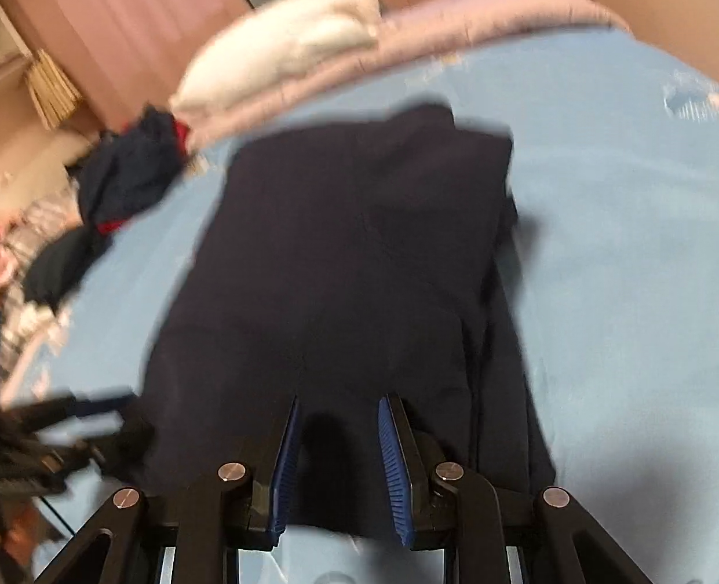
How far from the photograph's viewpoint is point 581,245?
194 mm

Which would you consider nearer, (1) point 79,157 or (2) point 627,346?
(2) point 627,346

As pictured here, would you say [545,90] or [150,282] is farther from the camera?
[150,282]

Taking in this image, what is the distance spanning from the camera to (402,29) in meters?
0.616

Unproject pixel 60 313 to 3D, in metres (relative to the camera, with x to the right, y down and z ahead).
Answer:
(-0.679, 0.036, 0.607)

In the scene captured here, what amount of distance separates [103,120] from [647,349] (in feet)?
6.577

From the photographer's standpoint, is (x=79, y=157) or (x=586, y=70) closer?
(x=586, y=70)

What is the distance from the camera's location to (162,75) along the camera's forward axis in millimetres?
1178

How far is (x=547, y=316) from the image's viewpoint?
0.579 ft

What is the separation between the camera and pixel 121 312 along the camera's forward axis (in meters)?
0.449

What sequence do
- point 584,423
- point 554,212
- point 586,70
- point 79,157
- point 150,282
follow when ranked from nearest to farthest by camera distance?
point 584,423
point 554,212
point 586,70
point 150,282
point 79,157

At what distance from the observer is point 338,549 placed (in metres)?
0.141

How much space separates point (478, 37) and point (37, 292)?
1.044 metres

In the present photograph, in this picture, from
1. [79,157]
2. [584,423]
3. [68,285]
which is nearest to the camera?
[584,423]

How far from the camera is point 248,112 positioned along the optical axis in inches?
27.31

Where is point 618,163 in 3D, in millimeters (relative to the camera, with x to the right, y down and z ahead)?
(210, -107, 221)

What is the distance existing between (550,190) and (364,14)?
1.954 feet

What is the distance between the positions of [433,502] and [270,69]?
0.772 m

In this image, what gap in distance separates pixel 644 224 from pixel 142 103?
179.0 centimetres

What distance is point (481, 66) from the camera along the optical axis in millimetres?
468

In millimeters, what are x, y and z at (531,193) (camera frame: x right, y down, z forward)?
(130, -76, 242)

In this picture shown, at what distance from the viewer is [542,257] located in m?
0.202

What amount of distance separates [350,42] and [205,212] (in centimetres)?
42.1
